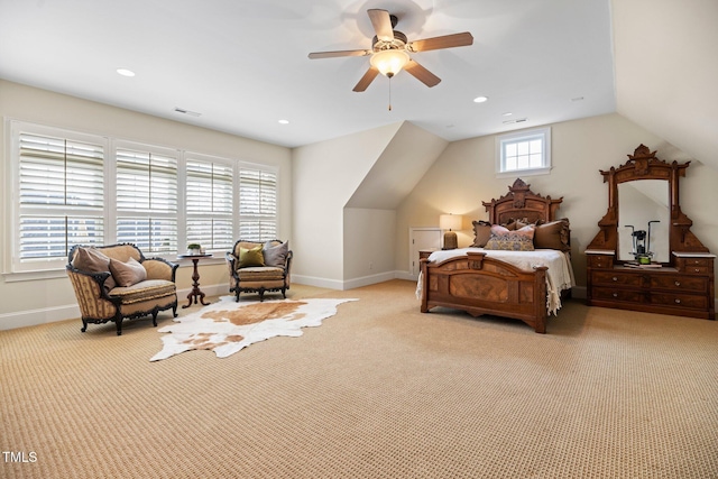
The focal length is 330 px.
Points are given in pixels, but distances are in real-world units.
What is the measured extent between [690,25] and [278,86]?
3.58 metres

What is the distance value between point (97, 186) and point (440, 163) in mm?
5680

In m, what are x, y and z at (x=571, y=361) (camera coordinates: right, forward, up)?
(1.77, 2.79, -1.02)

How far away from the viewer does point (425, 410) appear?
2.06 metres

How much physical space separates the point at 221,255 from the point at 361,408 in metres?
4.48

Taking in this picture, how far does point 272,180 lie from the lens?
21.7ft

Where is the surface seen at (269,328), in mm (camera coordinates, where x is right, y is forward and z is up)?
(-987, 3707, -981)

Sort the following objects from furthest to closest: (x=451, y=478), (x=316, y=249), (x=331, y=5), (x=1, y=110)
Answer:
(x=316, y=249)
(x=1, y=110)
(x=331, y=5)
(x=451, y=478)

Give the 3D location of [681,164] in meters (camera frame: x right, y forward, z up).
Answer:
(4.40, 4.57, 1.03)

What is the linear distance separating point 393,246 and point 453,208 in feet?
5.27

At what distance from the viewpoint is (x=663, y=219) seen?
4676 mm

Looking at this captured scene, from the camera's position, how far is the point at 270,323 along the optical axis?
3879 mm

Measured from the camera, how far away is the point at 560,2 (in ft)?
8.22

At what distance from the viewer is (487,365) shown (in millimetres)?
2732

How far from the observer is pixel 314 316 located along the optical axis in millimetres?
4191

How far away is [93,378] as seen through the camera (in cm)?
252

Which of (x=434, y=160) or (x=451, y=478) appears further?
(x=434, y=160)

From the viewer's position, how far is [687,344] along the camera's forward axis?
316cm

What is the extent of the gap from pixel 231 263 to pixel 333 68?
3.20 metres

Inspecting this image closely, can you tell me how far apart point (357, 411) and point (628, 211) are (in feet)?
16.8

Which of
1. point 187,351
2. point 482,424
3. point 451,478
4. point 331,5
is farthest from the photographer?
point 187,351

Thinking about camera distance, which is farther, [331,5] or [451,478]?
[331,5]
